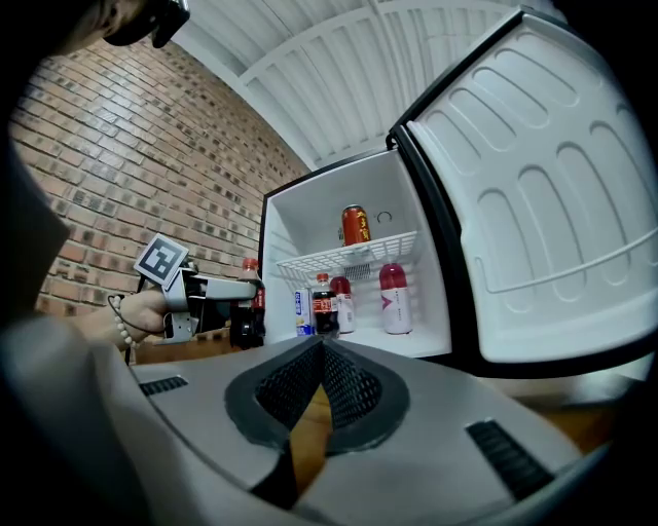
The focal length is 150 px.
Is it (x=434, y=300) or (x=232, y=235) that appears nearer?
(x=434, y=300)

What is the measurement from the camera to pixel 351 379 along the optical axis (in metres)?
0.07

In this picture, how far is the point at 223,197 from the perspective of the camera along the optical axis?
699 millimetres

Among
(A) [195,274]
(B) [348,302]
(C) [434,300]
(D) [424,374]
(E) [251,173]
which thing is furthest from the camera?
(E) [251,173]

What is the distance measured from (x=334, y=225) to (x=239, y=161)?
79.8cm

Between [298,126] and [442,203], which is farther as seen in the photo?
[298,126]

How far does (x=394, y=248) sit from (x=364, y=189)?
19.1 cm

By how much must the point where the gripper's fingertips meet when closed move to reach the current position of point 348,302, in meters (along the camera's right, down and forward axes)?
(0.059, 0.066, 0.317)

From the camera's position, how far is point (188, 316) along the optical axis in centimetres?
17.0

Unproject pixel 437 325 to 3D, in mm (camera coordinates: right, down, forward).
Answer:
(197, 119, 238)

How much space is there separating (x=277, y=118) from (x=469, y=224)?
6.051 feet

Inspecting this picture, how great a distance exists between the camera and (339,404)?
7.5cm

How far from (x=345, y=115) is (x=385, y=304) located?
201.7 cm

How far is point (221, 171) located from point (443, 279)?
41.41 inches

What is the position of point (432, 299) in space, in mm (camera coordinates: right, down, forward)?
(199, 76, 263)

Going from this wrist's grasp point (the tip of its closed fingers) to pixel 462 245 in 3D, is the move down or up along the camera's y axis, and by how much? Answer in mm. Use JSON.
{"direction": "up", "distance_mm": 68}

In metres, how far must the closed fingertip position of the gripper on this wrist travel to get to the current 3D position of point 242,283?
0.17

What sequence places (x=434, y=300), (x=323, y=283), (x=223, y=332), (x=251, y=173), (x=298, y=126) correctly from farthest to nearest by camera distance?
1. (x=298, y=126)
2. (x=251, y=173)
3. (x=223, y=332)
4. (x=323, y=283)
5. (x=434, y=300)

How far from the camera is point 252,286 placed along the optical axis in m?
0.23

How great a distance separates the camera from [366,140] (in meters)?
1.70

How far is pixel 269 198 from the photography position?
0.43m

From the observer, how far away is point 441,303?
21.6 centimetres

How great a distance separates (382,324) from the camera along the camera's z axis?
40.8 centimetres

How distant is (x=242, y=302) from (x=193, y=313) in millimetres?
77

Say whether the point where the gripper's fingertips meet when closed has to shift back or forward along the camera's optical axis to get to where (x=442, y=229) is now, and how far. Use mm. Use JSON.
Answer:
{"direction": "forward", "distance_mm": 79}

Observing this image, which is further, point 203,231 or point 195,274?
point 203,231

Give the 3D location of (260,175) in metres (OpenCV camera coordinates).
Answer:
(-0.482, -0.597, 0.960)
